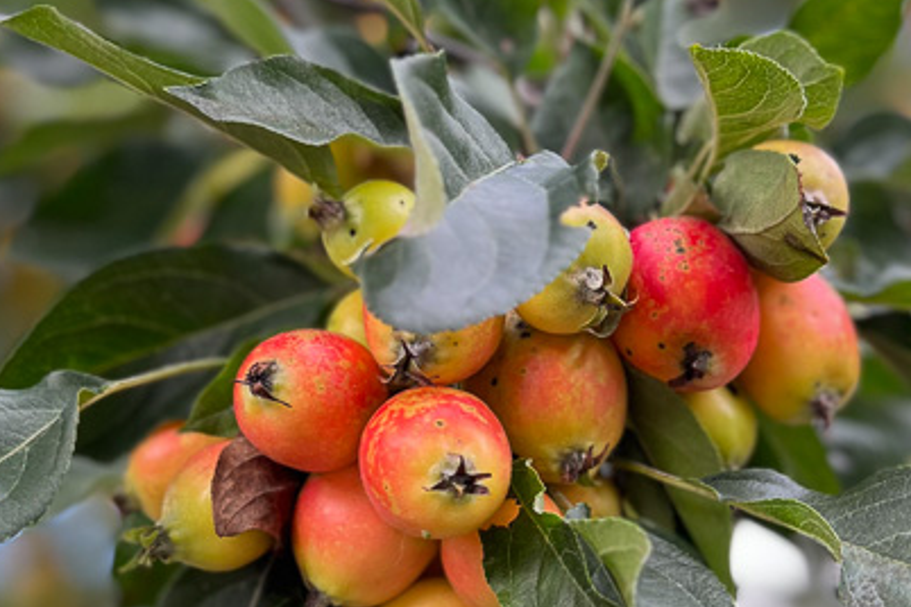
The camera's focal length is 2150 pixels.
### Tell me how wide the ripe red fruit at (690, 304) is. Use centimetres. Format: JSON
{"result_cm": 2.7}

